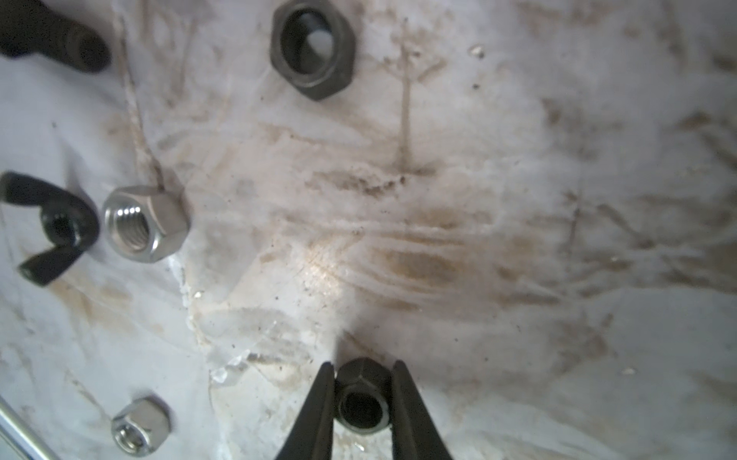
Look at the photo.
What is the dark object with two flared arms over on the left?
It is a wing nut.

Tell me the distance from the viewpoint to the black hex nut @ (361,401).
It's roughly 9.3 cm from the lens.

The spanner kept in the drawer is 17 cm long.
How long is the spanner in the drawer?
The spanner in the drawer is 17 cm long.

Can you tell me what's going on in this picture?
A gripper's dark fingers are at a dark hex nut on a stained, whitish surface, with other nuts and metal parts scattered around.

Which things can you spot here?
Hex nuts, a wing nut, gripper fingers, a dark cylindrical part, a metal rod

I want to know how far the spot at pixel (425,159) is from the camera.
Roughly 7.9 cm from the viewpoint.

Is the silver nut @ (144,223) at less than 20 cm from the camera? Return a boolean.
True

